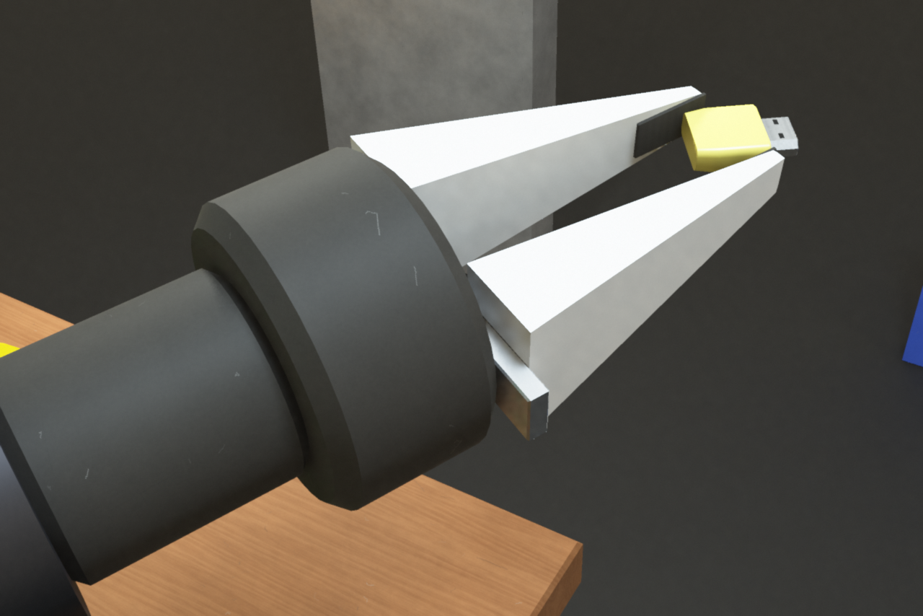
estimated depth of point [509, 108] (inches)	58.2
measured depth of the plug seen at [733, 136] (inches)	13.0
point [271, 117] depth value (inches)	80.9
point [34, 389] depth estimate (inches)	9.7
